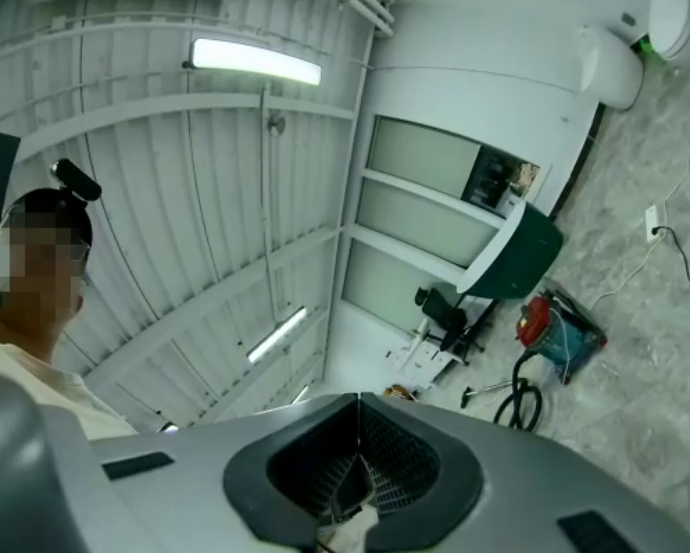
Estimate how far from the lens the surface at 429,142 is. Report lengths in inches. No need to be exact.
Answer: Roughly 94 in
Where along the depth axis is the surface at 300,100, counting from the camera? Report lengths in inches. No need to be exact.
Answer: Roughly 67 in
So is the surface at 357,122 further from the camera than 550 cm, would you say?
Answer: Nope
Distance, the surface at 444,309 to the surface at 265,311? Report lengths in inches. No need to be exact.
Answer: Roughly 104 in
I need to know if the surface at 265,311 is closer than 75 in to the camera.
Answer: Nope
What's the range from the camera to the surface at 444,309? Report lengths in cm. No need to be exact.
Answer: Roughly 288 cm
